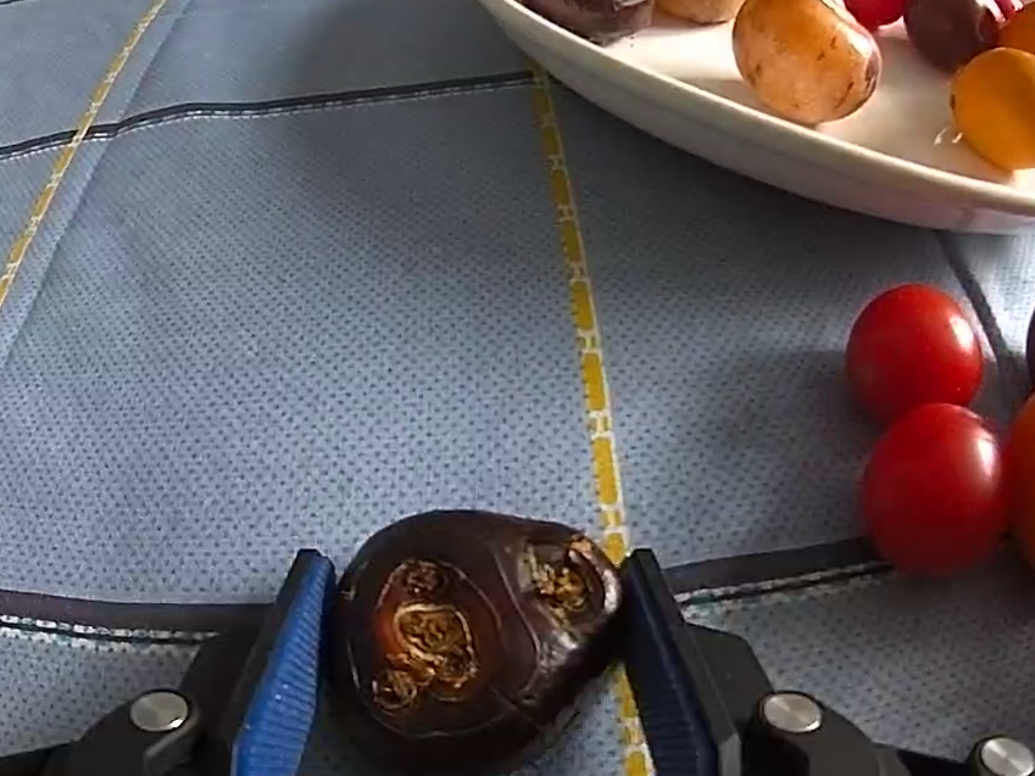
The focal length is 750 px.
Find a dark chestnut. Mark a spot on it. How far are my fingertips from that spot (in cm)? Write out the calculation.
Where the fingertips would meet: pixel (472, 582), depth ≈ 13.1 cm
Dark chestnut: pixel (467, 636), depth ≈ 10.1 cm
Ahead = object depth - fingertip depth = 10.1 - 13.1 = -3.0 cm
Right of the fingertips ≈ -0.1 cm
Down from the fingertips ≈ 0.0 cm
Total distance = √(ahead² + right² + down²) = √((-3.0)² + (-0.1)² + 0.0²) = 3.0 cm
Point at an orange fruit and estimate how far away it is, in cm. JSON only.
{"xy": [1008, 102], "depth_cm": 16.1}
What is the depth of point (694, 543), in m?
0.131
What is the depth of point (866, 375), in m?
0.136
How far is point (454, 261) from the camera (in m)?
0.176
